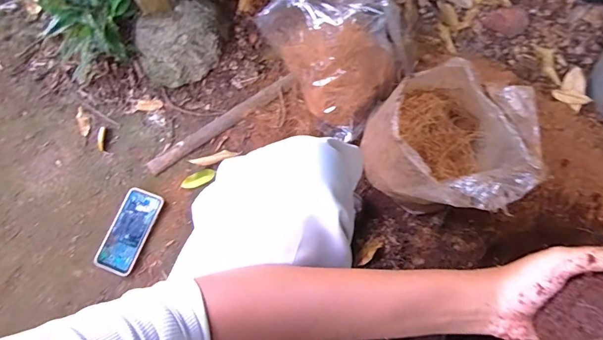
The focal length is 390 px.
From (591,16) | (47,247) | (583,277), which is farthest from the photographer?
(591,16)

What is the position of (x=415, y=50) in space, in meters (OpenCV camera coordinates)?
(0.268, -0.281, 0.917)

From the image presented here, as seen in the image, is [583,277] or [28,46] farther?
[28,46]

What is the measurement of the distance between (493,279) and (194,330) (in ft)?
0.782

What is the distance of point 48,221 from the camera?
81.5cm

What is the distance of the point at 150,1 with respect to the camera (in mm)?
815

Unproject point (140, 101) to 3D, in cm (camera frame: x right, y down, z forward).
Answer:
(-37.7, -15.9, 90.8)

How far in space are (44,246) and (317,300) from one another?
71.5 centimetres

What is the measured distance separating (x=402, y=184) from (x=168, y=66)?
57.4 cm

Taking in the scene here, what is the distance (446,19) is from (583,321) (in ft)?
2.869

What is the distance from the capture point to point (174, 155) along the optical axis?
0.864 metres

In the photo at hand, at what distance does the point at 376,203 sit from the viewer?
2.756 ft

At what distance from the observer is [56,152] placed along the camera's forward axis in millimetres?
874

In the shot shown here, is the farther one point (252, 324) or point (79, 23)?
point (79, 23)

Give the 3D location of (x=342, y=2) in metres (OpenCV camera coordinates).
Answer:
(0.083, -0.340, 0.789)

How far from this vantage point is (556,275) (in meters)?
0.284

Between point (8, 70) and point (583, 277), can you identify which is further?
point (8, 70)

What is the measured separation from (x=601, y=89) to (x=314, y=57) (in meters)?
0.619

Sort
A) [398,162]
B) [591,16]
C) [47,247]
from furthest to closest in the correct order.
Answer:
[591,16] > [47,247] > [398,162]

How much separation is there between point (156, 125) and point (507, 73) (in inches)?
32.93

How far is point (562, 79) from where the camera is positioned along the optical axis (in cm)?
90.1

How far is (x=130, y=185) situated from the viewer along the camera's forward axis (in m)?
0.848

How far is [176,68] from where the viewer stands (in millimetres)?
875
